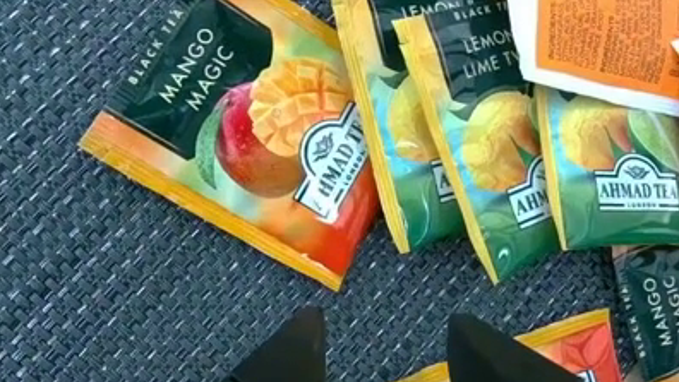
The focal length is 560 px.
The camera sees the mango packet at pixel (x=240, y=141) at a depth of 148 mm.
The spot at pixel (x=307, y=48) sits 155 mm from the camera.
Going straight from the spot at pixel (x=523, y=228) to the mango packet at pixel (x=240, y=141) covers 81 mm.
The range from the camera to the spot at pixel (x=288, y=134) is 151 mm.
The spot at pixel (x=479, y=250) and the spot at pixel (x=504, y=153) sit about 29 mm from each other.
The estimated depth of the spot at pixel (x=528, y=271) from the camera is 165 mm.
